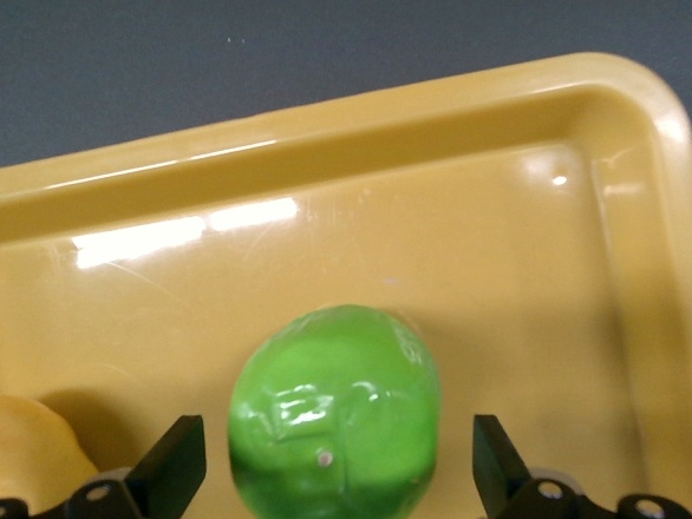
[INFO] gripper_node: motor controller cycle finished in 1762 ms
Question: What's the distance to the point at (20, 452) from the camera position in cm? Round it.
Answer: Approximately 16 cm.

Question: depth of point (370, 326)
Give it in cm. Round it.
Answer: Approximately 14 cm.

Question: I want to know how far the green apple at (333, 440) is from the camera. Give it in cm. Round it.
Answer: Approximately 13 cm.

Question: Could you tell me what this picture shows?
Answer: A shiny green rounded object sits in a yellow tray between two black gripper fingers, with part of a yellowish rounded object at the left edge.

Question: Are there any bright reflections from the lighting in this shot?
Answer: Yes, there are bright white glare spots on the glossy surfaces.

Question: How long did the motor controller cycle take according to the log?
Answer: It took 1762 ms.

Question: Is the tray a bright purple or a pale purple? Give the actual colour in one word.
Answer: Yellow

